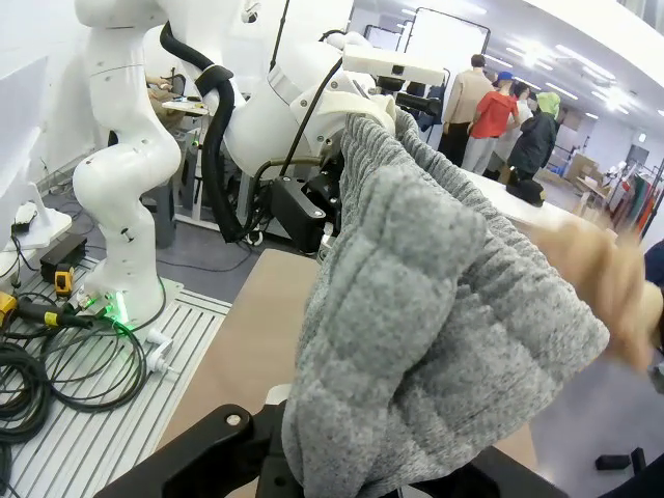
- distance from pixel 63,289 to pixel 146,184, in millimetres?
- About 362 mm
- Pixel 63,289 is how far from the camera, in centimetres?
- About 71.4 cm
